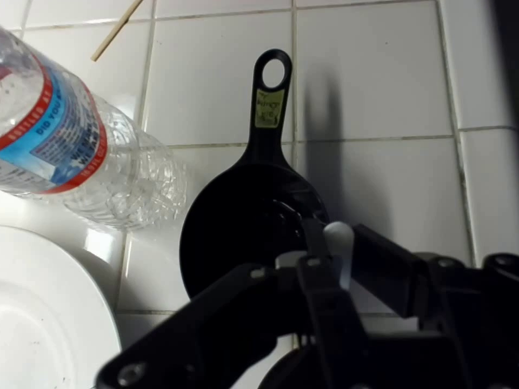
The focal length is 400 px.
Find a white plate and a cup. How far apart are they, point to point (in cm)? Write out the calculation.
White plate: pixel (5, 324), depth ≈ 24.6 cm
Cup: pixel (243, 216), depth ≈ 25.2 cm
Difference in the image plane ≈ 16.1 cm
Depth difference = 25.2 - 24.6 = 0.6 cm
Total distance = √(difference in the image plane² + depth difference²) = √(16.1² + 0.6²) = 16.1 cm
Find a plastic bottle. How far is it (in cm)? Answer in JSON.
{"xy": [65, 129], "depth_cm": 14.4}
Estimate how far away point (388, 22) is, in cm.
28.9
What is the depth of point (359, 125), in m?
0.266
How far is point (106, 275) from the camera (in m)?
0.256
